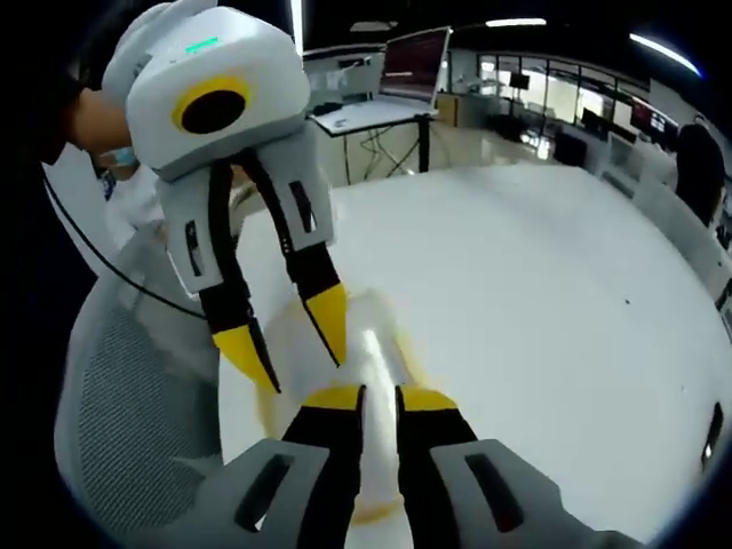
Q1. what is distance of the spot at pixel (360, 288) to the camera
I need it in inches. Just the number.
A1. 11.8

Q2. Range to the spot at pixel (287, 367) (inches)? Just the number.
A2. 9.2

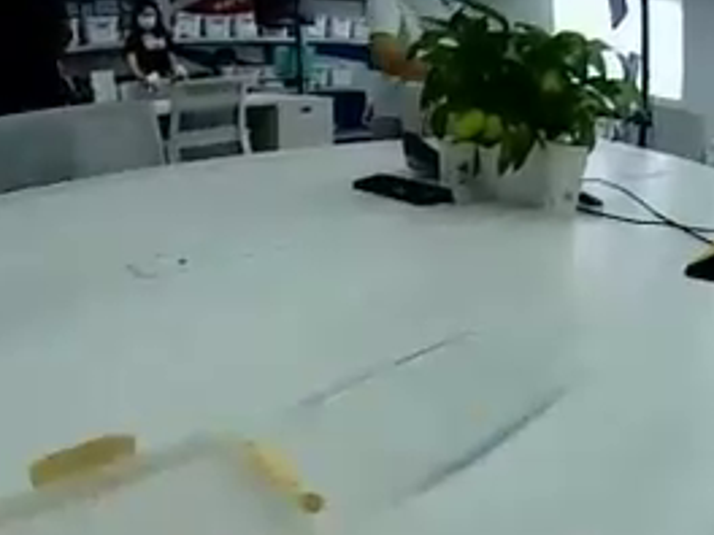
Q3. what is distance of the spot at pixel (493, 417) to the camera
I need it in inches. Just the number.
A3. 14.5

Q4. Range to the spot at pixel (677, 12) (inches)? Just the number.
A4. 191.1

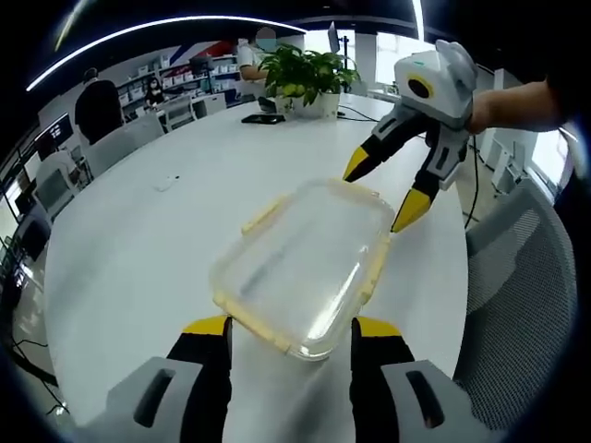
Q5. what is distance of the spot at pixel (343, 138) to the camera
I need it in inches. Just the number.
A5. 20.5

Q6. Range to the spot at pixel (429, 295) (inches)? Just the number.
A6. 7.2

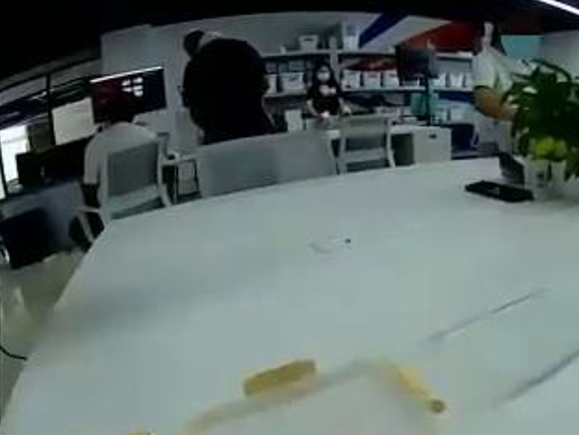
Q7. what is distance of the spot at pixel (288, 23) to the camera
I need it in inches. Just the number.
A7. 230.6

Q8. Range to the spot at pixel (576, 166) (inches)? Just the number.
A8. 26.6

